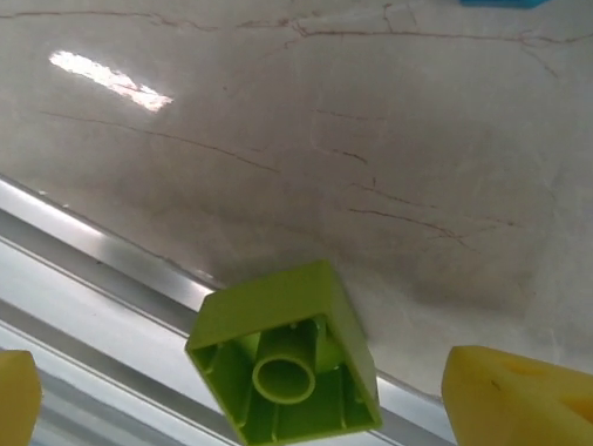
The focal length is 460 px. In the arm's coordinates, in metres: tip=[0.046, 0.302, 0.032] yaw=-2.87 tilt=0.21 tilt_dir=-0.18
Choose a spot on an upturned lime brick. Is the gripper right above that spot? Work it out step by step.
Upturned lime brick: at (284, 355)
Where the gripper would land: (243, 353)
Error right in the image ≈ 0.009 m
Error up in the image ≈ 0.000 m
Image right, in the arm's axes = (cos(yaw), sin(yaw)) = (cos(-2.87), sin(-2.87)) = (-0.963, -0.268)
Image up, in the arm's axes = (-sin(yaw), cos(yaw)) = (0.268, -0.963)
Move = error right × image right + error up × image up = 0.009 × (-0.963, -0.268) + 0.000 × (0.268, -0.963) = (-0.009, -0.002) m
Goal = tip + move = (0.046, 0.302) + (-0.009, -0.002) = (0.037, 0.300) m
Distance to move = √((-0.009)² + (-0.002)²) = 0.009 m
Lined up (within 0.02 m)? 0.009 < 0.02, so yes
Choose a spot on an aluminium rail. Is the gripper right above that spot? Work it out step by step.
Aluminium rail: at (2, 220)
Where the gripper would land: (243, 353)
Error right in the image ≈ -0.068 m
Error up in the image ≈ 0.017 m
Image right, in the arm's axes = (cos(yaw), sin(yaw)) = (cos(-2.87), sin(-2.87)) = (-0.963, -0.268)
Image up, in the arm's axes = (-sin(yaw), cos(yaw)) = (0.268, -0.963)
Move = error right × image right + error up × image up = -0.068 × (-0.963, -0.268) + 0.017 × (0.268, -0.963) = (0.070, 0.002) m
Goal = tip + move = (0.046, 0.302) + (0.070, 0.002) = (0.116, 0.304) m
Distance to move = √(0.070² + 0.002²) = 0.070 m
Lined up (within 0.02 m)? 0.070 ≥ 0.02, so no
